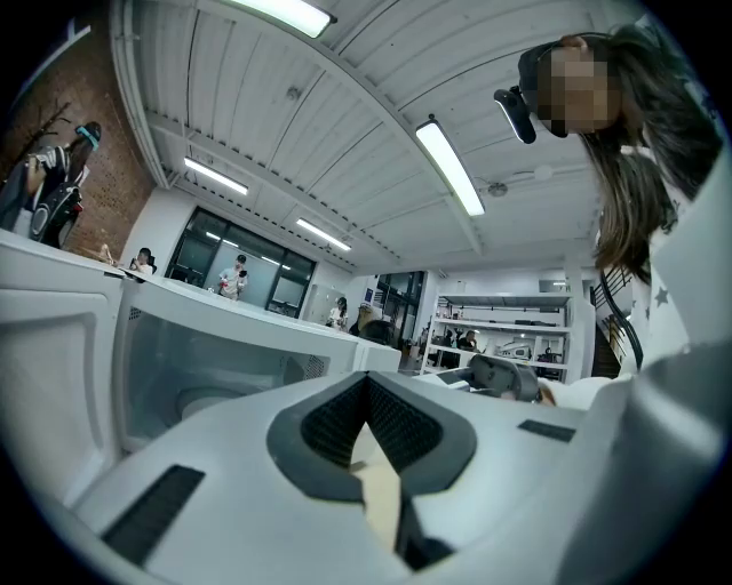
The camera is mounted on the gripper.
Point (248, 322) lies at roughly 195 mm from the camera.
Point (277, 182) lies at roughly 2329 mm from the camera.
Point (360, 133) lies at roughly 1507 mm from the camera.
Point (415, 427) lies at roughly 63 mm from the camera.
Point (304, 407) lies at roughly 63 mm from the camera.
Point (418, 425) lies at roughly 62 mm from the camera.
